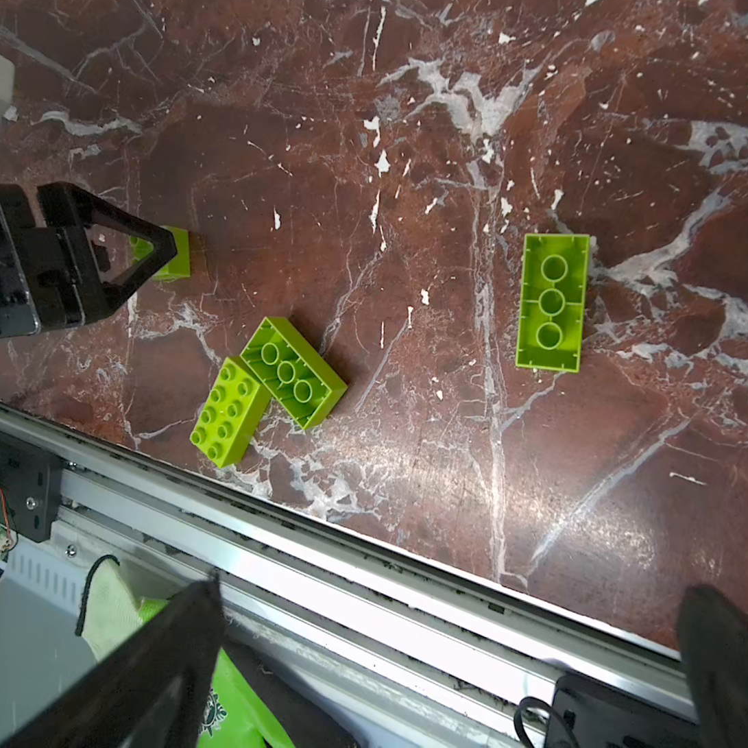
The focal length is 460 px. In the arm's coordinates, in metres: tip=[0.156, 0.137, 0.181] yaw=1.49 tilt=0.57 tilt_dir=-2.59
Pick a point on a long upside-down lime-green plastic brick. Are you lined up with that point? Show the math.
Long upside-down lime-green plastic brick: at (553, 303)
Where the gripper would land: (547, 430)
Error right in the image ≈ 0.005 m
Error up in the image ≈ 0.065 m
Image right, in the arm's axes = (cos(yaw), sin(yaw)) = (cos(1.49), sin(1.49)) = (0.081, 0.997)
Image up, in the arm's axes = (-sin(yaw), cos(yaw)) = (-0.997, 0.081)
Move = error right · image right + error up · image up = 0.005 · (0.081, 0.997) + 0.065 · (-0.997, 0.081) = (-0.064, 0.010) m
New position = tip + move = (0.156, 0.137) + (-0.064, 0.010) = (0.092, 0.147) m
Distance to move = √((-0.064)² + 0.010²) = 0.065 m
Lined up (within 0.02 m)? 0.065 ≥ 0.02, so no
